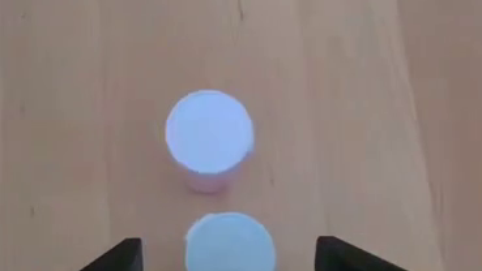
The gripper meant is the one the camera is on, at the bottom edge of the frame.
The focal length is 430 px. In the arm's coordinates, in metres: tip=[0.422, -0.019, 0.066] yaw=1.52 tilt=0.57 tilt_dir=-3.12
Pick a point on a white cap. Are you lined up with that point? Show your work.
White cap: pixel (231, 257)
Spot straight below the gripper: (234, 258)
Gap right in the image ~ -0.001 m
Gap up in the image ~ 0.001 m
Image right, in the arm's axes = (cos(yaw), sin(yaw)) = (cos(1.52), sin(1.52)) = (0.051, 0.999)
Image up, in the arm's axes = (-sin(yaw), cos(yaw)) = (-0.999, 0.051)
Move = gap right * image right + gap up * image up = -0.001 * (0.051, 0.999) + 0.001 * (-0.999, 0.051) = (-0.001, -0.001) m
Goal = tip + move = (0.422, -0.019) + (-0.001, -0.001) = (0.421, -0.020) m
Length of the move = sqrt((-0.001)**2 + (-0.001)**2) = 0.001 m
Lined up (within 0.02 m)? 0.001 < 0.02, so yes
